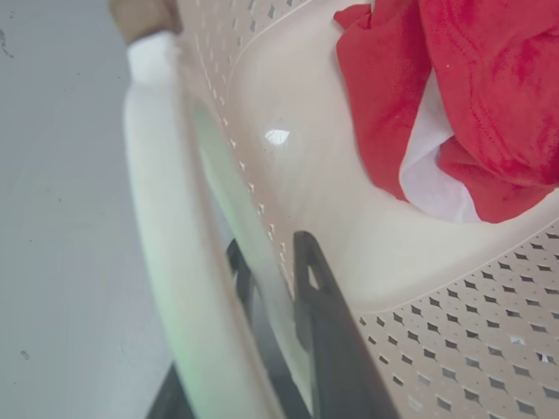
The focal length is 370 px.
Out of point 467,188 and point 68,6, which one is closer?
point 467,188

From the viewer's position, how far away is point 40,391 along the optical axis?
0.285 m

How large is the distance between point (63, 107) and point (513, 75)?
38.4 centimetres

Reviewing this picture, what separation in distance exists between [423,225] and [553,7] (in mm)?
142

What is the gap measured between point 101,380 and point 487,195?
1.033ft

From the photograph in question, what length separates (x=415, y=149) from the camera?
0.725ft

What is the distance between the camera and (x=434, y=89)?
8.28 inches

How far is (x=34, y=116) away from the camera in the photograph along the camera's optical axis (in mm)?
372

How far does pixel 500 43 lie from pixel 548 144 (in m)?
0.063

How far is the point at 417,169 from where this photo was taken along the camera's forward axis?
234mm

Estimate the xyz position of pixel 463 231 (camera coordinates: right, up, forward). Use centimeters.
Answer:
(13.1, -1.6, 25.6)

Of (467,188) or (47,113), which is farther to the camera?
(47,113)

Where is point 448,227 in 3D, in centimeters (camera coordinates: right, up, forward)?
(12.0, -1.3, 25.7)

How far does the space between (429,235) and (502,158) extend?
0.071 metres

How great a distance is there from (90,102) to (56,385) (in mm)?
261

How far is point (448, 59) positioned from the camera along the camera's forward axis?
19.4 cm

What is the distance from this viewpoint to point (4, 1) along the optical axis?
0.446 m

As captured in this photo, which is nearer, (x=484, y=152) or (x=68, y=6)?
(x=484, y=152)

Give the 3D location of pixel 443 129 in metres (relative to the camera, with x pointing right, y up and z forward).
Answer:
(0.096, 0.047, 0.212)

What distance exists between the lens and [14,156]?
37.3 cm

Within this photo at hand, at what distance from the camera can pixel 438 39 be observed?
19.2 cm
